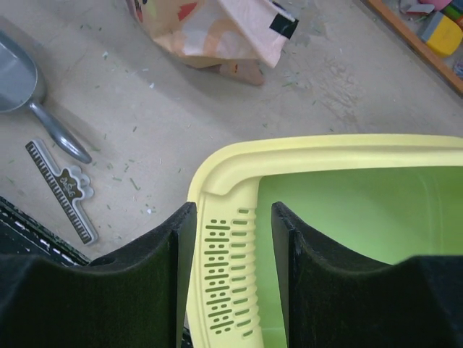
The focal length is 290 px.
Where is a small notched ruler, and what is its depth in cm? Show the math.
Location: (62, 191)
Edge pixels: (55, 196), (87, 176)
Apparent span = √((87 - 55)² + (196 - 176)²) = 38 px
True span ≈ 4.7 cm
Depth = focal length · true span / apparent span = 290 · 4.7 / 38 = 35.9 cm
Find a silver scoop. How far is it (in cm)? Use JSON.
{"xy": [19, 73], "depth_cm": 35.0}
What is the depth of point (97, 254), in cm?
37.0
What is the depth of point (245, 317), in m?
0.301
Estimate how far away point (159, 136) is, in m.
0.374
